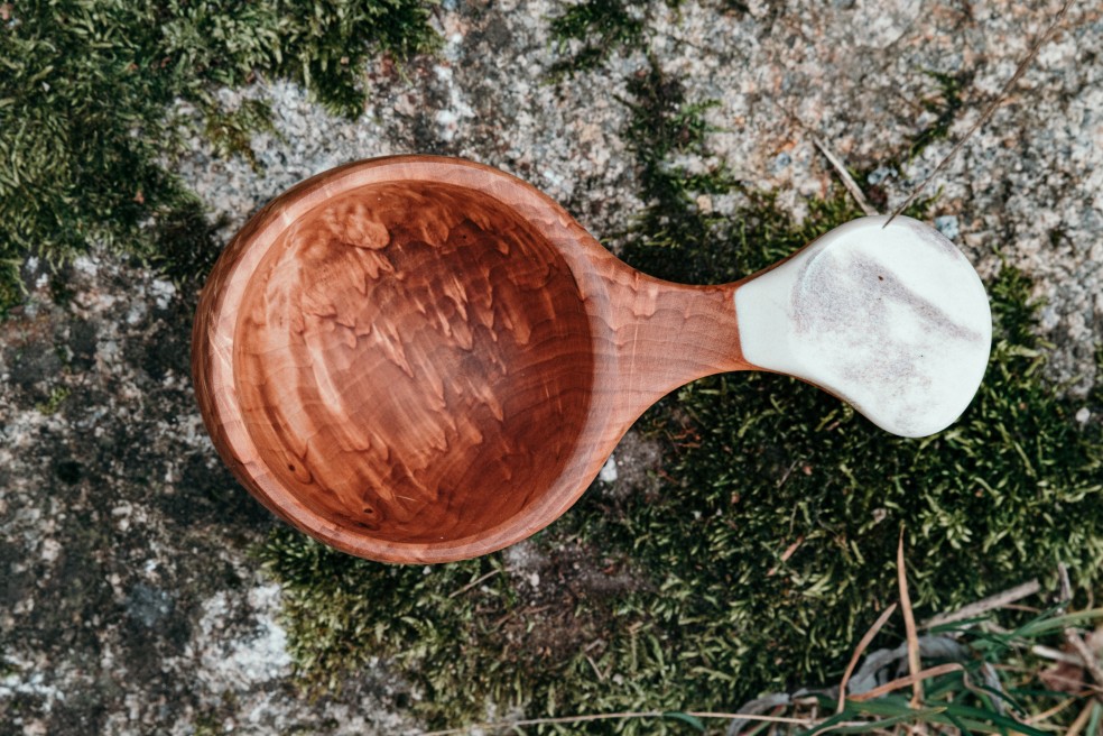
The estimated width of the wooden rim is 8.3 cm.
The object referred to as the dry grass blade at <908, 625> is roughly 4.3 cm long.
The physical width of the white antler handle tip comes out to 4.0 cm.
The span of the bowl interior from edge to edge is 8.0 cm.
